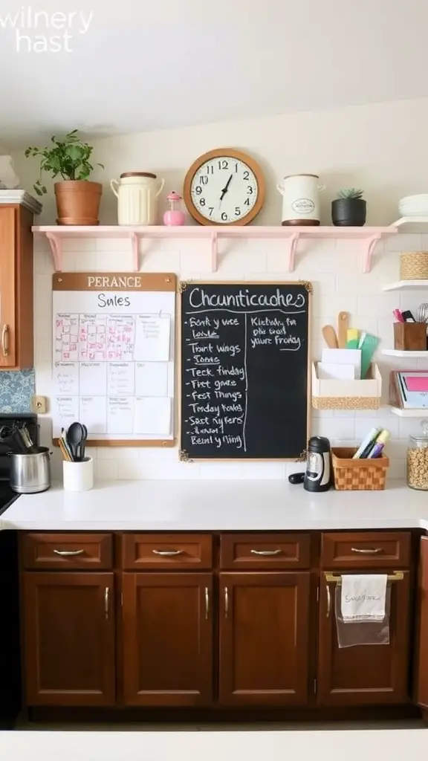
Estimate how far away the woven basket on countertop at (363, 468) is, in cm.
278.7
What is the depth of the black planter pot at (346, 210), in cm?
273.0
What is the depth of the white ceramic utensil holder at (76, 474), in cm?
273.4
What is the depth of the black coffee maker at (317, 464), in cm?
276.0
